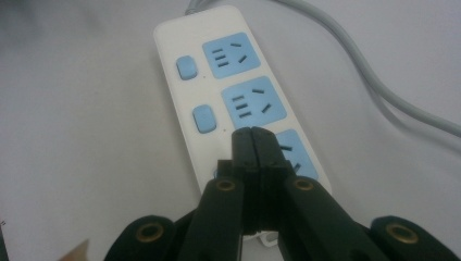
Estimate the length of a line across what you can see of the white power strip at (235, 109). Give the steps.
Physical size ~ 6.9 cm
Edges: (181, 126), (283, 95)
Apparent size = sqrt((283 - 181)**2 + (126 - 95)**2) = 107 px
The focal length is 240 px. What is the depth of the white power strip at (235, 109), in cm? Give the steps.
Depth = focal length * physical size / apparent size = 240 * 6.9 / 107 = 15.5 cm
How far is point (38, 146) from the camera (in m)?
0.174
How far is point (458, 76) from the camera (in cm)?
19.2
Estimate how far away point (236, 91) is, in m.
0.156
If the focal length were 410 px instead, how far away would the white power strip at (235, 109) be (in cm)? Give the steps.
Depth = focal length * physical size / apparent size = 410 * 6.9 / 107 = 26.4 cm
